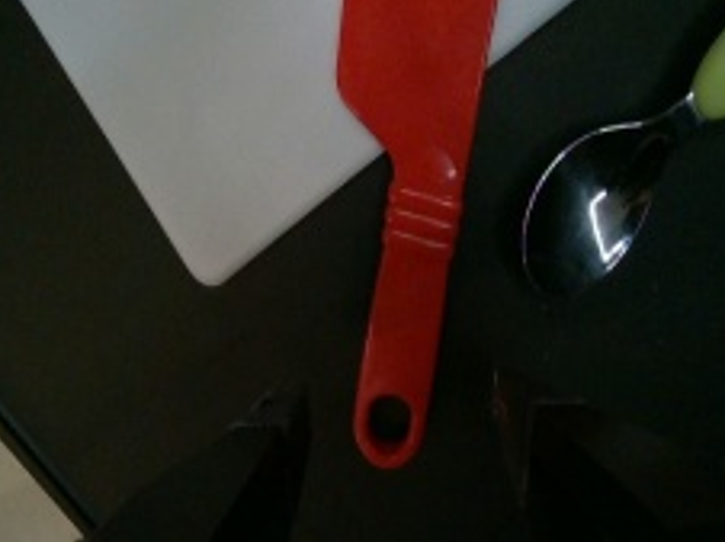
Question: Is the handle @ (x=418, y=229) small enough across to fit a 1.3 inches opening?
Answer: Yes.

Question: Camera-to-handle @ (x=418, y=229) range, in inches? A rough figure will do. Use a full sentence.
Answer: The picture puts the handle @ (x=418, y=229) at a depth of 6 inches.

